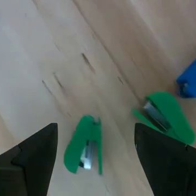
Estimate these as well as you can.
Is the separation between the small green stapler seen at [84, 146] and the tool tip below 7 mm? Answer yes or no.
no
